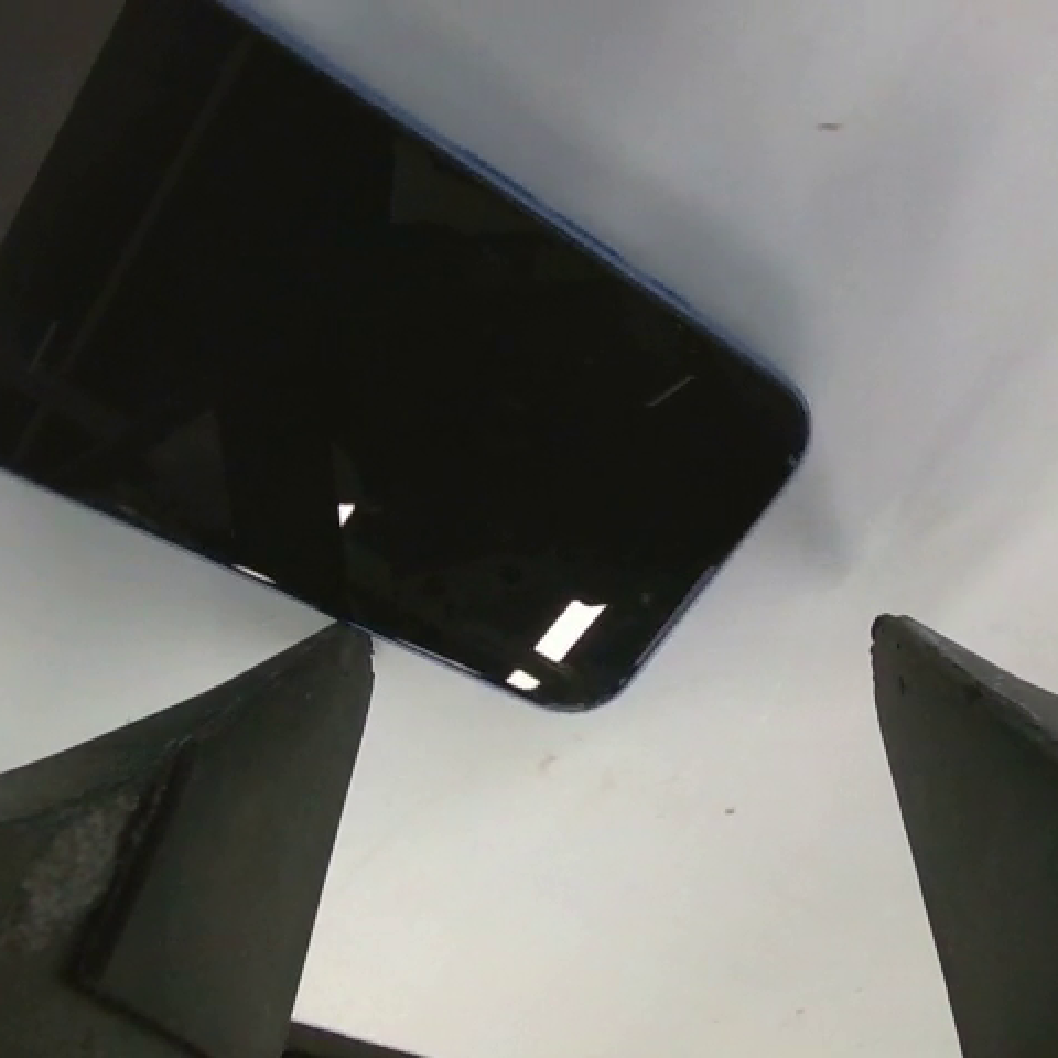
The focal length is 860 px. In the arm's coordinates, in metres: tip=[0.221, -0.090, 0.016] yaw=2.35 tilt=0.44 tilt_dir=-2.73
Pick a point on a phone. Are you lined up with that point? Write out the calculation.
Phone: at (270, 331)
Going straight down, the gripper lands at: (612, 622)
Gap right in the image ≈ -0.048 m
Gap up in the image ≈ 0.055 m
Image right, in the arm's axes = (cos(yaw), sin(yaw)) = (cos(2.35), sin(2.35)) = (-0.703, 0.711)
Image up, in the arm's axes = (-sin(yaw), cos(yaw)) = (-0.711, -0.703)
Move = gap right × image right + gap up × image up = -0.048 × (-0.703, 0.711) + 0.055 × (-0.711, -0.703) = (-0.005, -0.073) m
Goal = tip + move = (0.221, -0.090) + (-0.005, -0.073) = (0.216, -0.163) m
Length of the move = √((-0.005)² + (-0.073)²) = 0.073 m
Lined up (within 0.02 m)? 0.073 ≥ 0.02, so no
